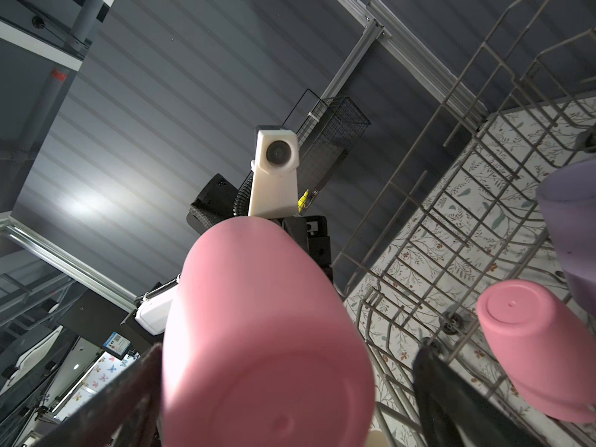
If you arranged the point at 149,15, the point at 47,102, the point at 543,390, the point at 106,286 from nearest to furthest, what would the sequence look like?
1. the point at 543,390
2. the point at 149,15
3. the point at 106,286
4. the point at 47,102

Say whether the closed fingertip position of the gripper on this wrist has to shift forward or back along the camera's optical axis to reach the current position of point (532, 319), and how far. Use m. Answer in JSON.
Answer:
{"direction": "forward", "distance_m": 0.117}

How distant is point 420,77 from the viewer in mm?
695

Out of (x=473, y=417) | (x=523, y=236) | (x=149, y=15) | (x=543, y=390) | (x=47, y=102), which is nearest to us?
(x=473, y=417)

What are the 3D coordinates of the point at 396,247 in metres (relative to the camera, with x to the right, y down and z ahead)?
(0.265, 0.060, 0.682)

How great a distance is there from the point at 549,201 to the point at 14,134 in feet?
10.242

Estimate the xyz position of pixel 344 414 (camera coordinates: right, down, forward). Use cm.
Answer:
(1.2, 4.7, 6.8)

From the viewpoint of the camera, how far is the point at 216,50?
64.3 centimetres

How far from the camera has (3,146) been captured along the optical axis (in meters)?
1.962

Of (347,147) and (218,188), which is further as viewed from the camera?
(347,147)

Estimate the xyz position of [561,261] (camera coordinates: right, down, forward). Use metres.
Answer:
(0.248, 0.033, 0.243)

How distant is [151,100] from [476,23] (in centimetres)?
77.5

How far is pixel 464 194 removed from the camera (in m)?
0.582

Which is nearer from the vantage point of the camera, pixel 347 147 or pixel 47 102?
pixel 347 147

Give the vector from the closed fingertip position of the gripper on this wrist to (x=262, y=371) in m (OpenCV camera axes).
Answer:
(-0.007, -0.016, -0.035)

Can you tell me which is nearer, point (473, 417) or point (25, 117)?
point (473, 417)

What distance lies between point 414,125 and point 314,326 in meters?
0.797

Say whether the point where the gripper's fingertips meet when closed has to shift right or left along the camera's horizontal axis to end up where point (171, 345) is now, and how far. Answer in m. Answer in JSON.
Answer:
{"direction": "left", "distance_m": 0.035}

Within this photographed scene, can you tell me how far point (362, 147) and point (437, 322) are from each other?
46.5cm

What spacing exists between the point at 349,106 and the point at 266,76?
0.236 m

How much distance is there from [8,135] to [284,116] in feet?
8.707

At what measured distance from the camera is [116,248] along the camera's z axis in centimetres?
73.6

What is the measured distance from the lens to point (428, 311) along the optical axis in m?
0.481

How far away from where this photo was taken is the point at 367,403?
0.227ft

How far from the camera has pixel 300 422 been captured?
0.066 metres

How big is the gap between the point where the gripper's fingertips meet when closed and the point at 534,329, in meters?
0.224

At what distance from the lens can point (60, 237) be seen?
2.353 ft
